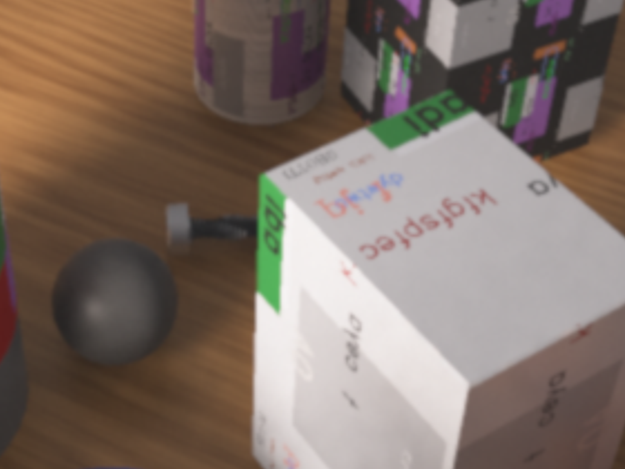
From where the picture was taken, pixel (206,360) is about 500 mm away.
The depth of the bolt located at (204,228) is 525 mm.
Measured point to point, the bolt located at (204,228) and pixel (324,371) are 138 mm apart.
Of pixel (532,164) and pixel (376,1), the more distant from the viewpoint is pixel (376,1).
